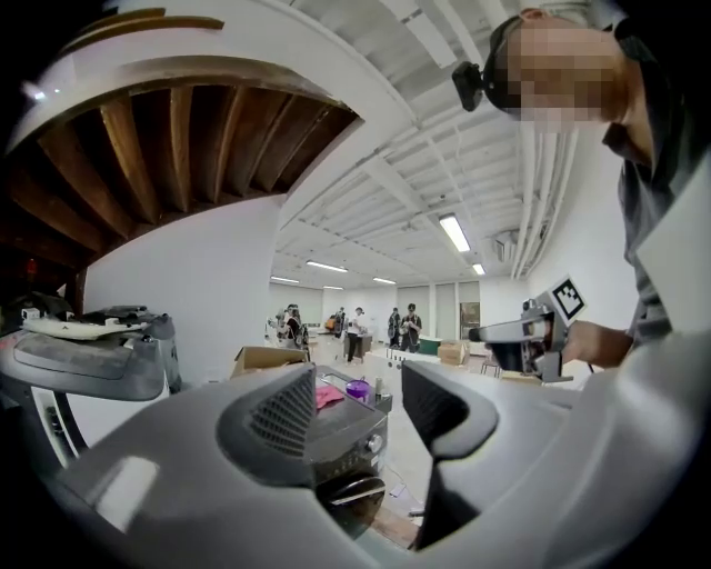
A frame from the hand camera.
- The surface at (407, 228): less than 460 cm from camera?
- Yes
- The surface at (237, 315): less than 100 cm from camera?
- No
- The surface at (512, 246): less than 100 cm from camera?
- No
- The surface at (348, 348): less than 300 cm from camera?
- No
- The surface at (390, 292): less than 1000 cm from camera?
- Yes
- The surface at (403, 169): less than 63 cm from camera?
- No
